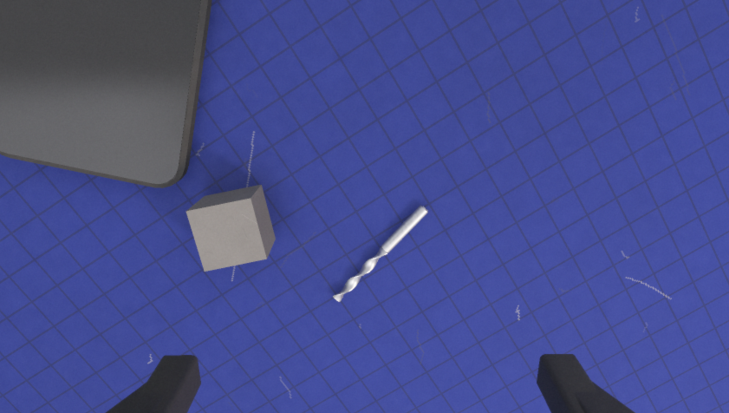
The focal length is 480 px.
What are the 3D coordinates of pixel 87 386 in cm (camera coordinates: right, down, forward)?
(-12.4, 8.0, 21.4)

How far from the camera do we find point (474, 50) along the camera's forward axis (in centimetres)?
18.5

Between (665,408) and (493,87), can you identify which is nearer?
(493,87)

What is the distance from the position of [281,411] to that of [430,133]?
0.14 m

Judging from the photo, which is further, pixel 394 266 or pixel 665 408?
pixel 665 408

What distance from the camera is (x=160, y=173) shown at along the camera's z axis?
0.602 ft

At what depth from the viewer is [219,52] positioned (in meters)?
0.18

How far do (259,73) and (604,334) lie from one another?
0.620ft

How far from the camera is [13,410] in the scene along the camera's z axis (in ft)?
0.71

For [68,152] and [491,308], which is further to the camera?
[491,308]

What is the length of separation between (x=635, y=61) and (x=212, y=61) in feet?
0.54

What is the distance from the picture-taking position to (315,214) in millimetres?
199

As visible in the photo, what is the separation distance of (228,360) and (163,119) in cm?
10.8

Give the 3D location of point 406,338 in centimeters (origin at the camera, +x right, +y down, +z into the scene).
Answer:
(1.9, 5.9, 21.5)

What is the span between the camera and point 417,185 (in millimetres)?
198

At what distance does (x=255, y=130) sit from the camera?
0.19 meters

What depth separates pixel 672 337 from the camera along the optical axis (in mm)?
221
